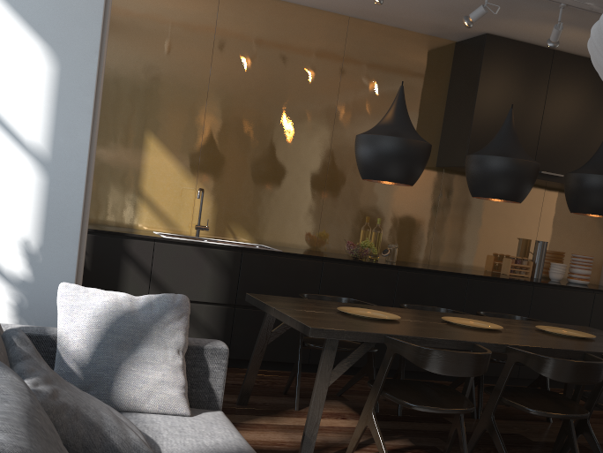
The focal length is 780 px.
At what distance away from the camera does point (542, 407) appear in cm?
388

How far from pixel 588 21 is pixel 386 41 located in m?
1.60

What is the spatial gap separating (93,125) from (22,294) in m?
0.74

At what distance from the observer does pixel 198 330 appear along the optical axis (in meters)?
5.50

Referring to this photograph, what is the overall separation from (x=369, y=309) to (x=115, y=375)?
7.04 feet

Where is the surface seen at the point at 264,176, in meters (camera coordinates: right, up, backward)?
(-0.29, 0.40, -6.33)

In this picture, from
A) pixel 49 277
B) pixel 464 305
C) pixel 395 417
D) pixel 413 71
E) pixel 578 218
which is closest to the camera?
pixel 49 277

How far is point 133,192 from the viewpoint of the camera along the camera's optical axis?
19.6ft

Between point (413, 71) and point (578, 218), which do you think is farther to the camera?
point (578, 218)

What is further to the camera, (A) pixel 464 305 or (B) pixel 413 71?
(B) pixel 413 71

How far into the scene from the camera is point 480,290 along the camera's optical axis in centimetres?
627

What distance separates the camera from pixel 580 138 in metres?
6.76

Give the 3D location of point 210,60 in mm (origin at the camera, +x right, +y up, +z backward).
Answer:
(-701, 1261, -6117)

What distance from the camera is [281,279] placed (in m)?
5.69

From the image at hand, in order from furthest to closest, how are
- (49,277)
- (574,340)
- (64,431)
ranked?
(574,340) > (49,277) > (64,431)

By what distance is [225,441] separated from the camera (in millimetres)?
2482

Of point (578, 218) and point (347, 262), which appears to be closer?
point (347, 262)

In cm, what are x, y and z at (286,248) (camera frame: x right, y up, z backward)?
(-12, -18, -619)

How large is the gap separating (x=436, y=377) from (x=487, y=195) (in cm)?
230

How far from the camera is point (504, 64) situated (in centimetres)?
645

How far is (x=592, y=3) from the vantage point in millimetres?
5307

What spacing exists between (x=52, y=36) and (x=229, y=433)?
164 centimetres

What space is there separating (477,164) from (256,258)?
187 cm
